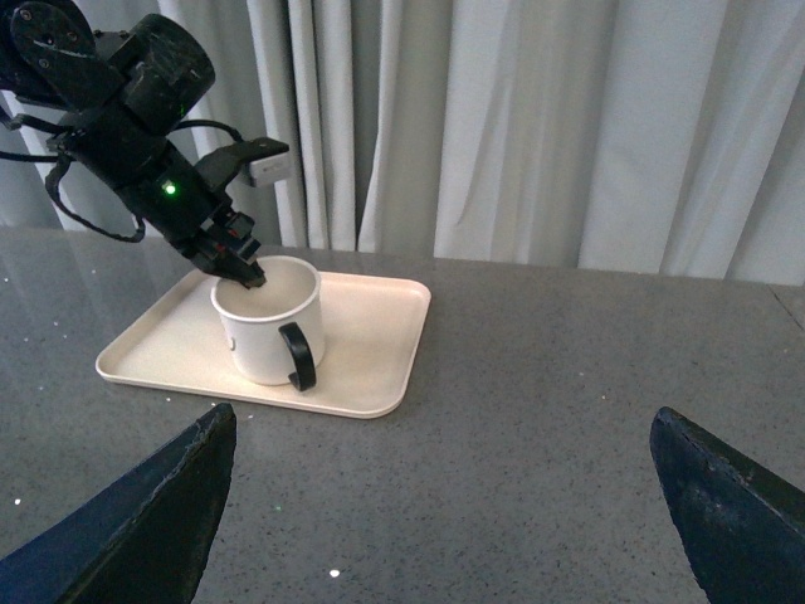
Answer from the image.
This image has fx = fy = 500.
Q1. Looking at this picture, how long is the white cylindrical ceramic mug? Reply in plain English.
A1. 12.1cm or so.

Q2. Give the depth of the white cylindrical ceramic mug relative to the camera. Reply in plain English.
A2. About 42.1cm.

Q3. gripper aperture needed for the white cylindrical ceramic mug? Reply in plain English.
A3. Roughly 8.5cm.

